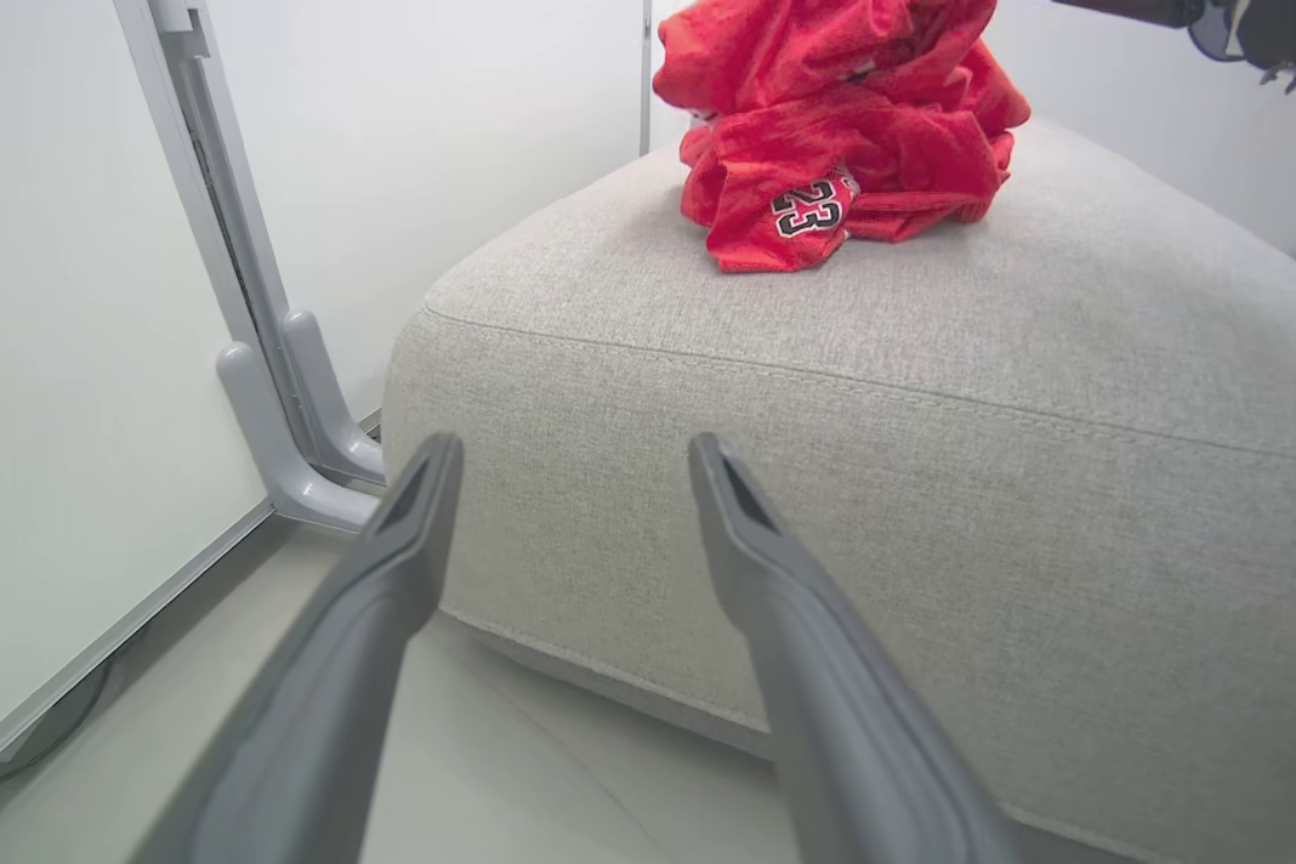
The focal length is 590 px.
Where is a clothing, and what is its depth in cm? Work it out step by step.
Position in the image: (836, 124)
Edge pixels: (679, 148), (1004, 73)
Size in pixels = √((1004 - 679)² + (148 - 73)²) = 334 px
Actual size ≈ 17.1 cm
Depth = focal length × actual size / size in pixels = 590 × 17.1 / 334 = 30.2 cm
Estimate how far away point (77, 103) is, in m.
0.386
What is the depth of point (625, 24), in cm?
124.4
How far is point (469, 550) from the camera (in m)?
0.377
